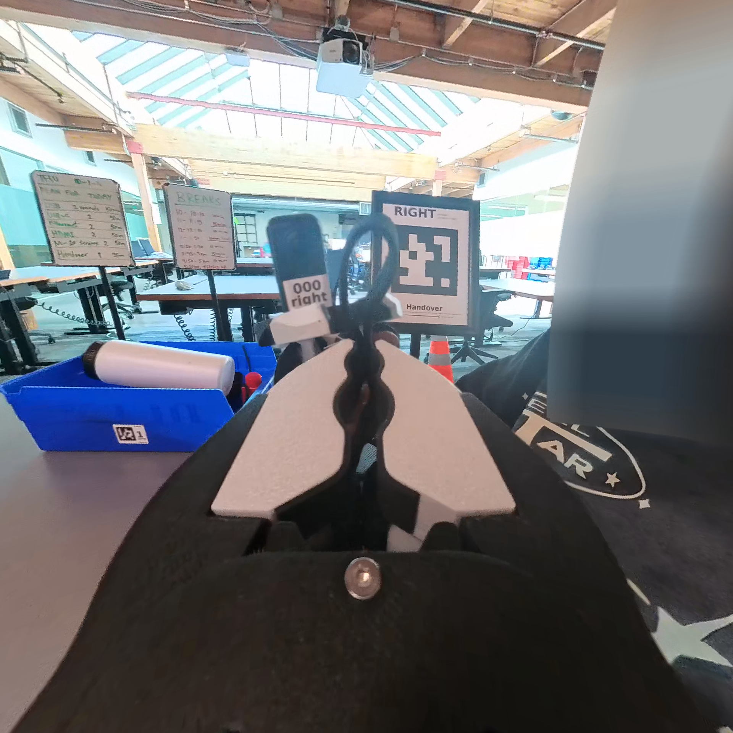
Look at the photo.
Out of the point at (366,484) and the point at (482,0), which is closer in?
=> point at (366,484)
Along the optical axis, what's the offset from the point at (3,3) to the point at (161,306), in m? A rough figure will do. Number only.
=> -1.0
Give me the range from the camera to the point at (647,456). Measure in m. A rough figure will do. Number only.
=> 0.2
